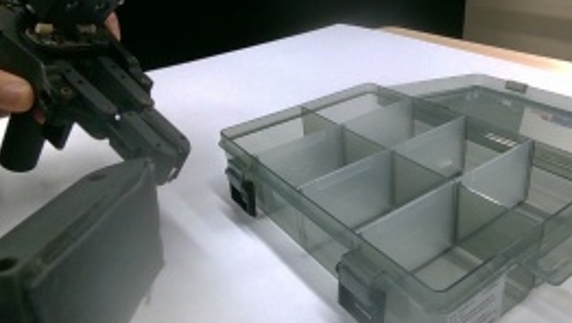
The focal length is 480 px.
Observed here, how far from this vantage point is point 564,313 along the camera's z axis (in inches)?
7.69

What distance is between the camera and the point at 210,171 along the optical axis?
35.7cm

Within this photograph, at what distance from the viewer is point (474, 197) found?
0.216m

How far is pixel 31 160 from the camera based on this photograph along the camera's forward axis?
33.7cm

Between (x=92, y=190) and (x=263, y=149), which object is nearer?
(x=92, y=190)

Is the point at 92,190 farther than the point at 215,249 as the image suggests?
No

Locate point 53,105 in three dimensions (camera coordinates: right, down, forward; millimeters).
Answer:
(-121, -30, 263)

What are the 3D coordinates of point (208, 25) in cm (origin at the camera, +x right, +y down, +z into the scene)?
(-17.7, -31.9, 112.1)

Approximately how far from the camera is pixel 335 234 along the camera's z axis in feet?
0.682

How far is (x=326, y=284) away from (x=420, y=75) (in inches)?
12.63

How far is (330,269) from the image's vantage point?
237 mm

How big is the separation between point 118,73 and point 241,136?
0.083 meters

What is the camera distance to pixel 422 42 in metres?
0.598

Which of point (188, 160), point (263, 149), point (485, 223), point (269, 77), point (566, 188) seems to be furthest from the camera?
point (269, 77)

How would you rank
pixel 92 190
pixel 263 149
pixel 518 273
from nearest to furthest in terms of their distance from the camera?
pixel 92 190 → pixel 518 273 → pixel 263 149

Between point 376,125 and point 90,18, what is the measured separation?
191 millimetres

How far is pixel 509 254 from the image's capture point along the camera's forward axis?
176 mm

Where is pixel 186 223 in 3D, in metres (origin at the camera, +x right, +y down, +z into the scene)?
(-0.059, 0.038, 0.300)

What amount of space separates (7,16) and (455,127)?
0.885ft

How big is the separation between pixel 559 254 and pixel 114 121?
23.1cm

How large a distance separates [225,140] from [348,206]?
93mm

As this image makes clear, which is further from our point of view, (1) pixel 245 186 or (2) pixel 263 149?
(2) pixel 263 149

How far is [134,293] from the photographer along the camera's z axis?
82 mm
